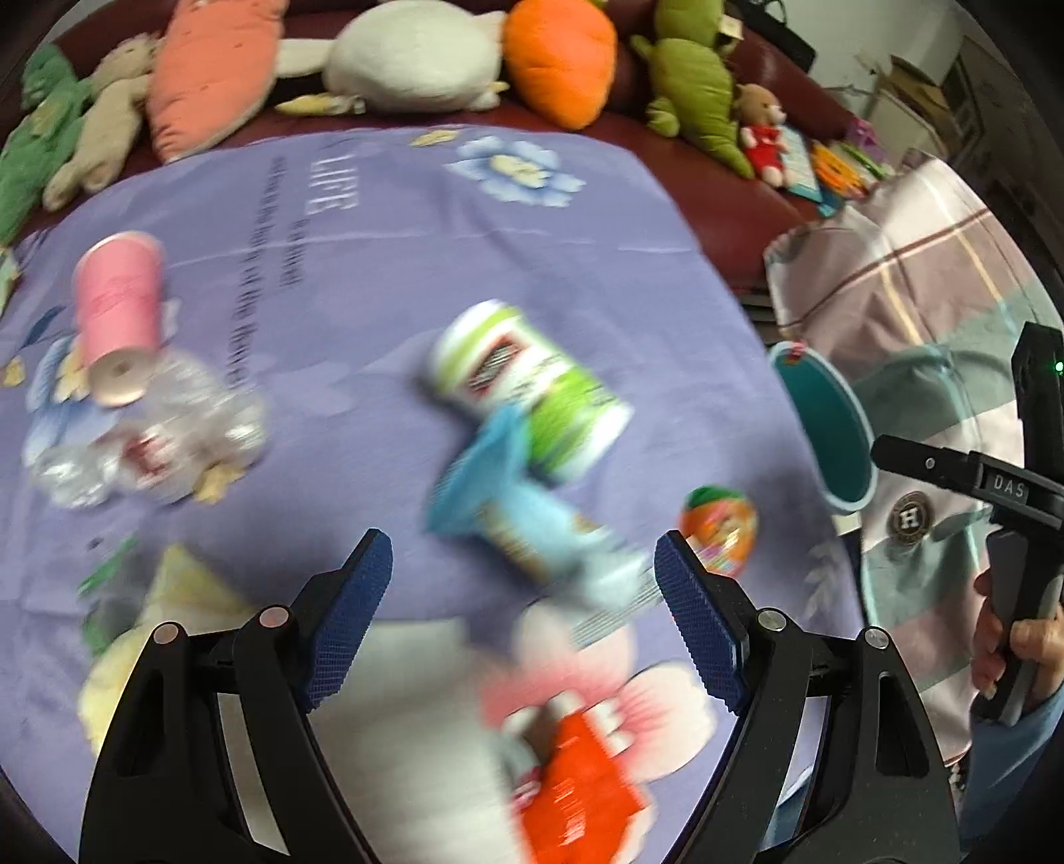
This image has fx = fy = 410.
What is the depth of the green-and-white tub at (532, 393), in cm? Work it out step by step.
Real size ~ 9.0 cm
Edges: (448, 327), (600, 457)
Size in pixels = sqrt((600 - 448)**2 + (457 - 327)**2) = 200 px
Depth = focal length * real size / size in pixels = 410 * 9.0 / 200 = 18.4 cm
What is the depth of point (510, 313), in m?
0.190
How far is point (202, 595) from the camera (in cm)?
12.0
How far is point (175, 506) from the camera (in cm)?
15.0
